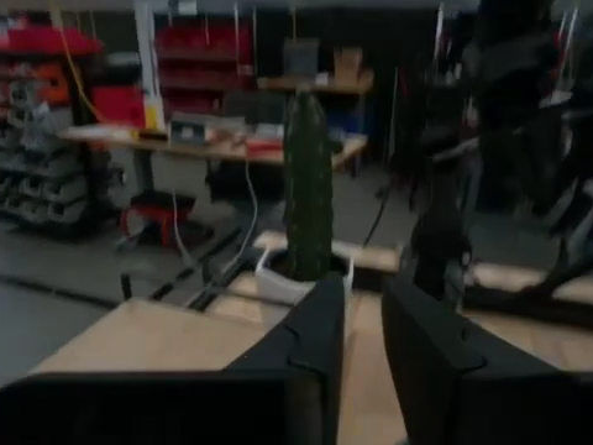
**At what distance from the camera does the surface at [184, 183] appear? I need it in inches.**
It's about 139.1 in away.

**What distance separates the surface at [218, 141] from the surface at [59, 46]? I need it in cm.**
They're about 123.3 cm apart.

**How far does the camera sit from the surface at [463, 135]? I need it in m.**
That's 0.395 m.

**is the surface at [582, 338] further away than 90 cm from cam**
no

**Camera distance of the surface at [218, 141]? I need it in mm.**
Estimated at 2448 mm.

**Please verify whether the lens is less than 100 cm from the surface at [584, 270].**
yes

